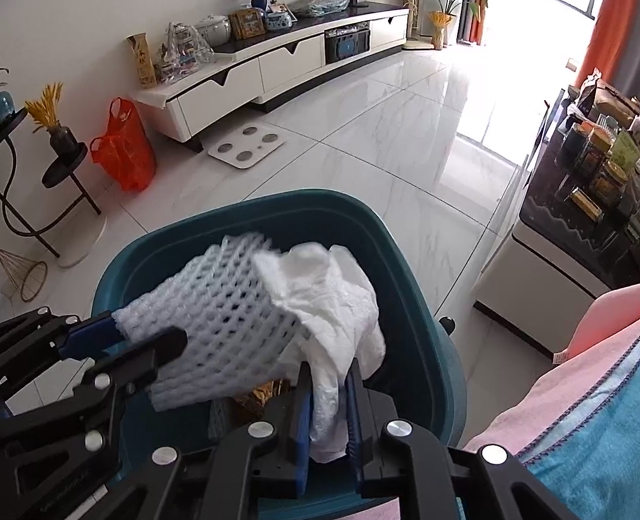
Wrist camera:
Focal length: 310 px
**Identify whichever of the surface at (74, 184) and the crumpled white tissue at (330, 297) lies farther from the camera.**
The surface at (74, 184)

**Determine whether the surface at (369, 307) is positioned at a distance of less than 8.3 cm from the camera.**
No

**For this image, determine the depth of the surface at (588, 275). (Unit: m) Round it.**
0.47 m

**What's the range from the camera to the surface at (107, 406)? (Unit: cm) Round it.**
8 cm

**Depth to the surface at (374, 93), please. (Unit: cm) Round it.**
163 cm

